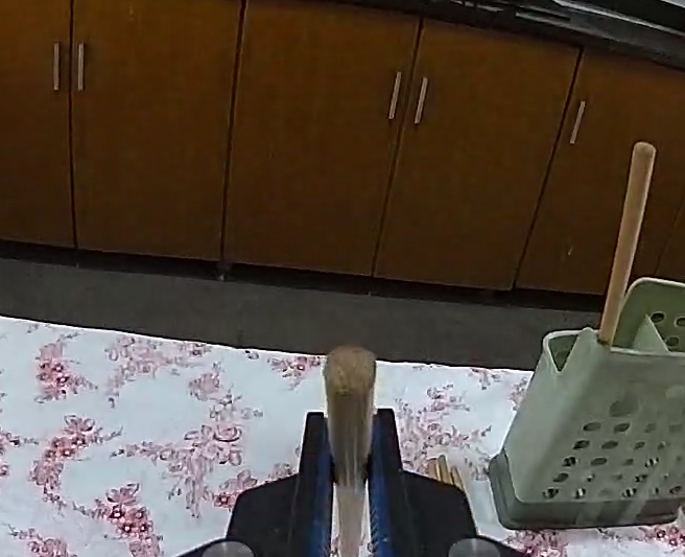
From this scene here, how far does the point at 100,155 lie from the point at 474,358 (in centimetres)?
100.5

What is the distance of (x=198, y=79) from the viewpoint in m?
1.33

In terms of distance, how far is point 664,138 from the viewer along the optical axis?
1444 millimetres

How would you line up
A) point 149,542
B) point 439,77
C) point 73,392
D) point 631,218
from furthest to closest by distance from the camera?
point 439,77, point 73,392, point 149,542, point 631,218

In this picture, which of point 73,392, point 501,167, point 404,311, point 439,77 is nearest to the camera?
point 73,392

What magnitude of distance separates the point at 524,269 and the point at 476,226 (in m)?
0.19

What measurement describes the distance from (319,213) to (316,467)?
1.44 m

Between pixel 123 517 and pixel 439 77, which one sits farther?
pixel 439 77

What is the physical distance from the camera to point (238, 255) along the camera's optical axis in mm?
1583

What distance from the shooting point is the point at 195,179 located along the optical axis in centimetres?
146.4

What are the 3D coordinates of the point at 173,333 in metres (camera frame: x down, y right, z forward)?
(0.125, -0.382, 1.423)

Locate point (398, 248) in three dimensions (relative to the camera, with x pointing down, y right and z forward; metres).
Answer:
(-0.075, 0.139, 1.597)

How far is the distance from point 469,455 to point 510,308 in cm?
137.1

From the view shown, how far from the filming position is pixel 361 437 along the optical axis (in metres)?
0.11

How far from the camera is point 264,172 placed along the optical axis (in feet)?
4.80

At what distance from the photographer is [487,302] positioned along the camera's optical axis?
171.9cm

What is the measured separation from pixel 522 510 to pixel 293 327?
3.898 feet

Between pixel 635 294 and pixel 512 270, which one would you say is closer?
pixel 635 294

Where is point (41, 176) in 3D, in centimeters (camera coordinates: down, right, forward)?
(-24.6, -73.1, 143.0)

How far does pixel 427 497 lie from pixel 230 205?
1.45 metres

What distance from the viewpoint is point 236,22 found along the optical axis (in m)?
1.27

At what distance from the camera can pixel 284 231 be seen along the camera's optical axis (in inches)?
61.18

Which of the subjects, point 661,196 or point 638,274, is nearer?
point 661,196
